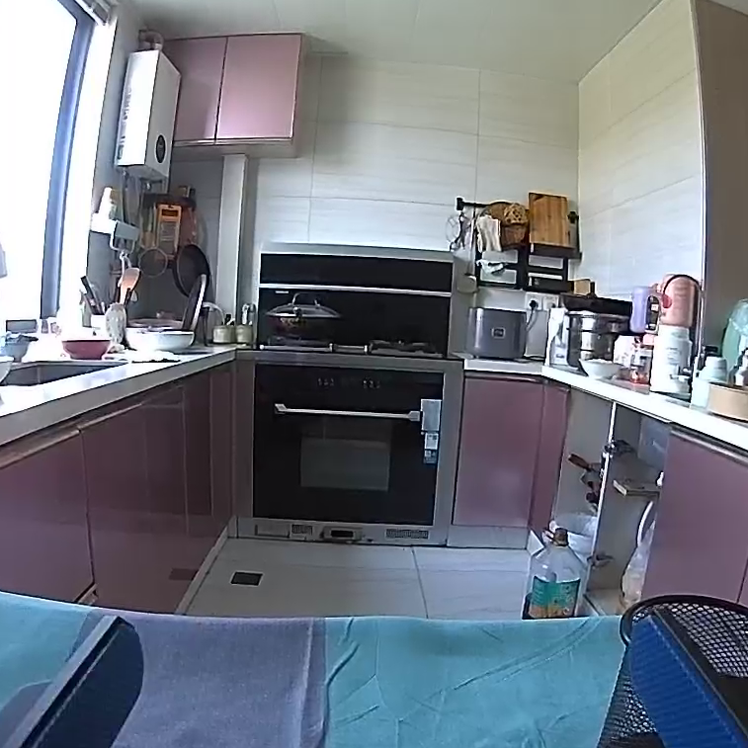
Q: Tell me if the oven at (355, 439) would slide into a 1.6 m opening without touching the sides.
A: yes
